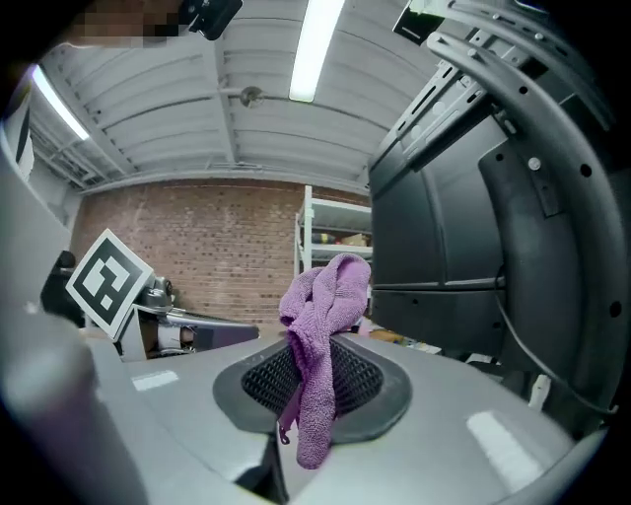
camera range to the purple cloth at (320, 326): 9.0 cm
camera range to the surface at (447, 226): 23.5 cm
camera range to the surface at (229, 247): 164.0 cm
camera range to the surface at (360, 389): 6.4 cm
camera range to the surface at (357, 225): 186.6 cm
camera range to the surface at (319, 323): 9.1 cm
